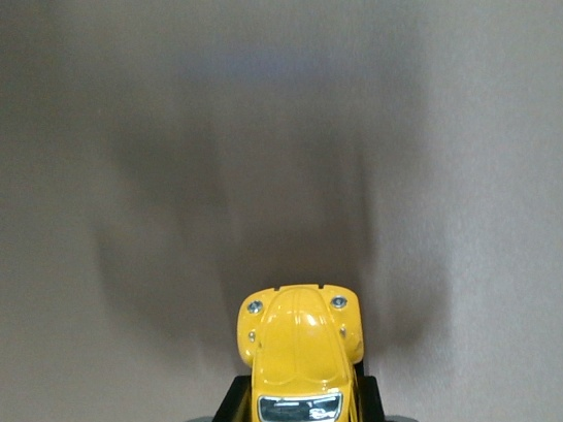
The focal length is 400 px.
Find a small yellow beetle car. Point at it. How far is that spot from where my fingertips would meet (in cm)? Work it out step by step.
Where the fingertips would meet: pixel (306, 394), depth ≈ 16.4 cm
Small yellow beetle car: pixel (301, 345), depth ≈ 13.5 cm
Forward = object depth − fingertip depth = 13.5 − 16.4 = -2.9 cm
Right of the fingertips ≈ 0.0 cm
Down from the fingertips ≈ -2.7 cm
Straight-line distance = √(forward² + right² + down²) = √((-2.9)² + 0.0² + (-2.7)²) = 4.0 cm
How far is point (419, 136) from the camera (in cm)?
14.5
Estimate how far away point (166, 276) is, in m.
0.159
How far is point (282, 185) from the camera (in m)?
0.150
